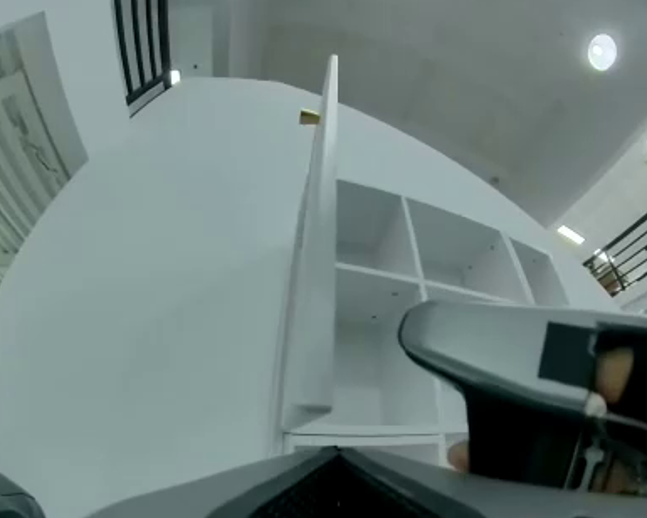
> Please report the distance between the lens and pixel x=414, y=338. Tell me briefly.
From the lens, pixel x=414, y=338 is about 9.6cm away.
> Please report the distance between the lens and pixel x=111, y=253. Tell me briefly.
From the lens, pixel x=111, y=253 is about 73.4cm away.
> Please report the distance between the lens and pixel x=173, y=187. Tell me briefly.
From the lens, pixel x=173, y=187 is about 96.6cm away.
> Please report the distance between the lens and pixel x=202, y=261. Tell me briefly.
From the lens, pixel x=202, y=261 is about 76.8cm away.
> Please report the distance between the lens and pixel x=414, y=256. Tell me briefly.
From the lens, pixel x=414, y=256 is about 59.2cm away.
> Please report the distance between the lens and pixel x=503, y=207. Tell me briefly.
From the lens, pixel x=503, y=207 is about 152.1cm away.
